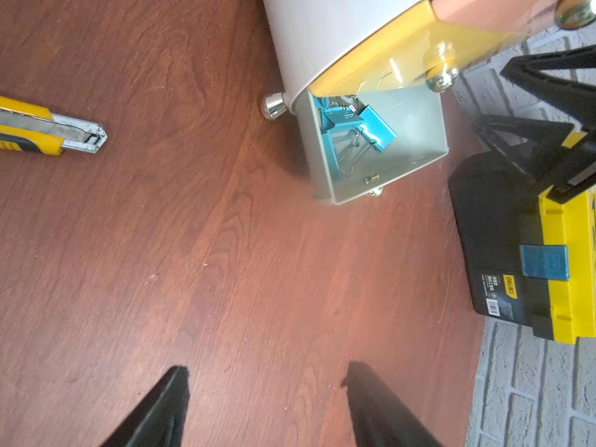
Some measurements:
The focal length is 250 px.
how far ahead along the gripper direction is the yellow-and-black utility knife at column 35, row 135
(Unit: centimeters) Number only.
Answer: 10.4
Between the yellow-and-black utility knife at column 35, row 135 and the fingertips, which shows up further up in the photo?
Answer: the yellow-and-black utility knife at column 35, row 135
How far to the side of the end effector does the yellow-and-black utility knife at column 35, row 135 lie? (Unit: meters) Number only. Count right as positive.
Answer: -0.149
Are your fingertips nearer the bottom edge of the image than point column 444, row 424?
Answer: no
